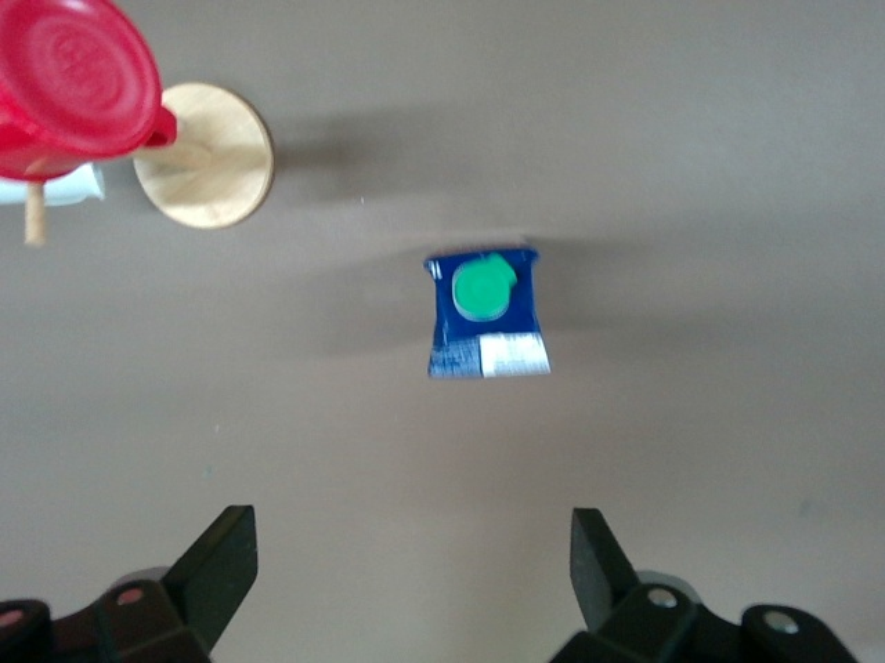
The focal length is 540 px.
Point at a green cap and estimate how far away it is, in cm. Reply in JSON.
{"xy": [484, 283], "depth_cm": 30.5}
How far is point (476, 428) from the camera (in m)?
0.54
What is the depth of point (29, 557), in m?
0.59
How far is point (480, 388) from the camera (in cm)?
53.0
